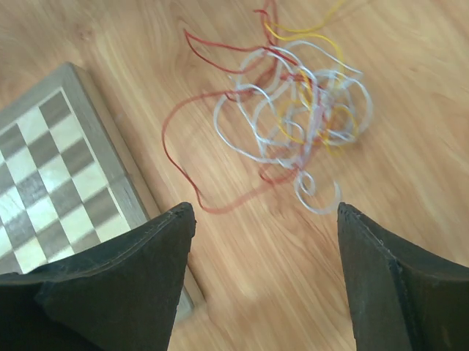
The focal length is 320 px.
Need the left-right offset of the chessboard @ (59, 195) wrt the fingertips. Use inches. left 8.3
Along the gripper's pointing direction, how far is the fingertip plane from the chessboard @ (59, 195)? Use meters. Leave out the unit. 0.100
